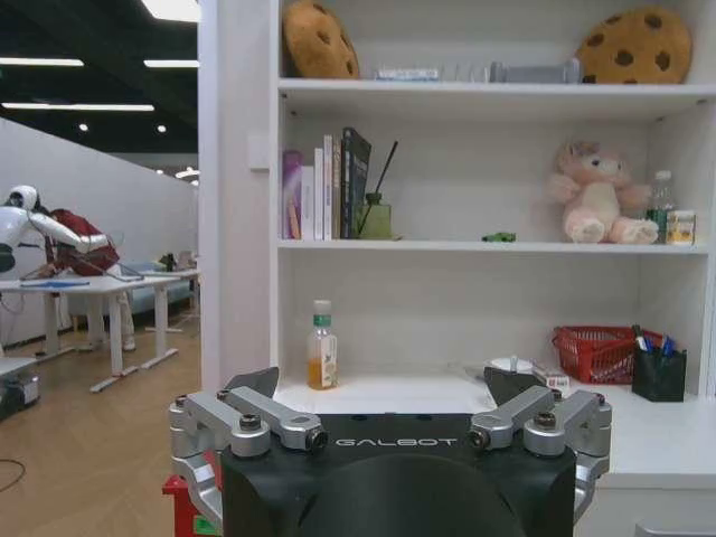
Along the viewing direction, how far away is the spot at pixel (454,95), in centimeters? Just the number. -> 98.0
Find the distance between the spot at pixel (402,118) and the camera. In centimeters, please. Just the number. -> 116.5
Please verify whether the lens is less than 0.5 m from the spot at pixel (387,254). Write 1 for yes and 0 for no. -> 0
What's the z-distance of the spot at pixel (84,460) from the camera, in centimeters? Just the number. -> 216.9
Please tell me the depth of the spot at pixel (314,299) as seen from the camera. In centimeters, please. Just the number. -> 123.4
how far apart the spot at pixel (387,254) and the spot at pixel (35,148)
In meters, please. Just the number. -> 4.670
